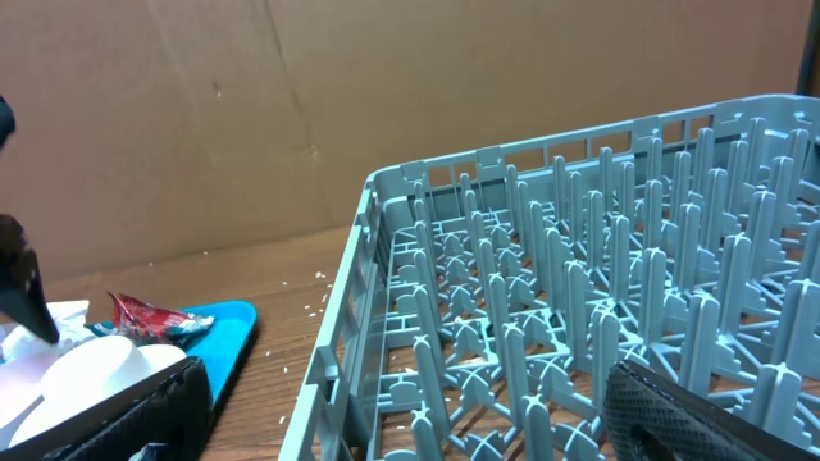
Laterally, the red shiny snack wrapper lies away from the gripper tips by 10.6in to the left.
